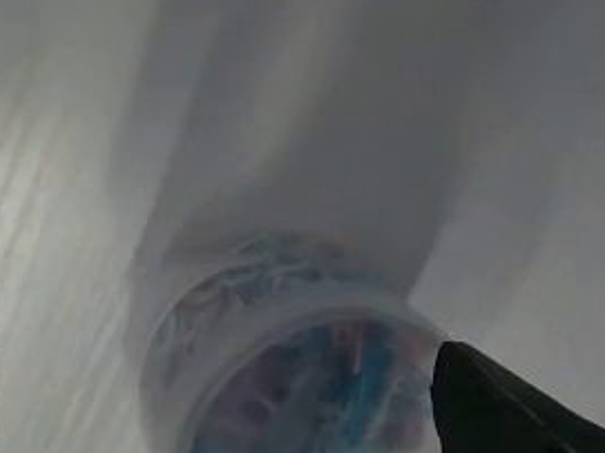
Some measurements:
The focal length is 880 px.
Question: The surface at (18, 400) — depth, in inches?
Answer: 8.1

Question: Using depth, how far is the surface at (481, 369) from the surface at (333, 400), in inches?
Answer: 1.8

Question: What is the depth value of the surface at (193, 438), in inches?
Answer: 6.3

Question: From the camera, how far is the surface at (204, 284), in inches?
Answer: 7.5

Question: Can you tell how far the surface at (206, 255) is from the camera, in inches?
Answer: 7.6

Question: Depth reading at the surface at (333, 400), in inches?
Answer: 6.6

